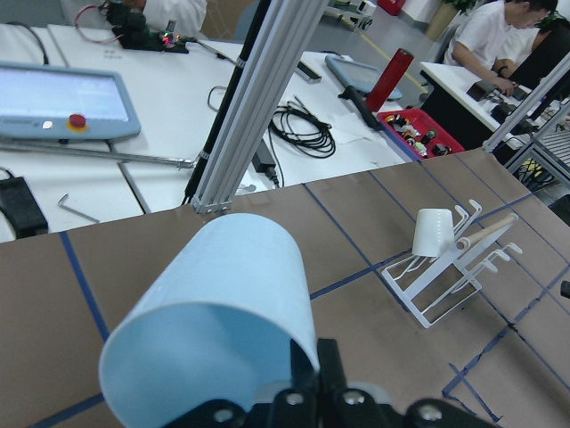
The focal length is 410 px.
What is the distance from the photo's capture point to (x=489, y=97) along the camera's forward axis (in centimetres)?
219.9

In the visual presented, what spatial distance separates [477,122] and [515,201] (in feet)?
3.114

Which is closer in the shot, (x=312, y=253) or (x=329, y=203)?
(x=312, y=253)

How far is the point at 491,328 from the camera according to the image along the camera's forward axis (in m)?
0.840

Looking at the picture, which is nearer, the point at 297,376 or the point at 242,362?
the point at 297,376

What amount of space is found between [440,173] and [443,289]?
48.2cm

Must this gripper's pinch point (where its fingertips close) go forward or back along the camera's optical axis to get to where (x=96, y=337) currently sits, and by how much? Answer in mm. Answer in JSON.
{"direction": "forward", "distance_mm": 345}

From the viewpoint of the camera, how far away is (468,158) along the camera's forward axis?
4.569 ft

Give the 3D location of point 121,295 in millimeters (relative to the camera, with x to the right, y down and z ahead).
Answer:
(-222, 107, 553)

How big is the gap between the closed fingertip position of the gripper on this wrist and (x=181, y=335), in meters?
0.057

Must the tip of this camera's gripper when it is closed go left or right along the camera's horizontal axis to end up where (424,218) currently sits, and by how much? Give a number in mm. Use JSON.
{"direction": "right", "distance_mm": 234}

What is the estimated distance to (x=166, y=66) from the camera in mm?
1131

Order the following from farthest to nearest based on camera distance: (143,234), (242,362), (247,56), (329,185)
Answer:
(329,185)
(143,234)
(247,56)
(242,362)

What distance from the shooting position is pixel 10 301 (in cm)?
49.0

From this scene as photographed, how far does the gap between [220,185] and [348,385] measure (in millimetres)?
567

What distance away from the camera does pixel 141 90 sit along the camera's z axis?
1007 mm

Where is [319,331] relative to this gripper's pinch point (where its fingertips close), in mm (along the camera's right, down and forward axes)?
(38, 125, 493)

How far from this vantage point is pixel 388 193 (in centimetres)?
102.9

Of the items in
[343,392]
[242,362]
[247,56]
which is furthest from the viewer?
[247,56]

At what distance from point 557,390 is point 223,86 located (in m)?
1.072

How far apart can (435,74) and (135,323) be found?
2.359 metres

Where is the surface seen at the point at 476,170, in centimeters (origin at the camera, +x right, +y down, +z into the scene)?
(62.2, -14.8, 135.5)

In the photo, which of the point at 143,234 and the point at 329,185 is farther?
the point at 329,185

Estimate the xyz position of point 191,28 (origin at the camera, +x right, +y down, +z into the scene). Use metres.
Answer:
(-0.337, -0.664, 1.461)

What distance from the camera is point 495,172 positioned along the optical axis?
141.8 cm

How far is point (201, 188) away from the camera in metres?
0.672

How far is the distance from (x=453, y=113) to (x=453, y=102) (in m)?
0.056
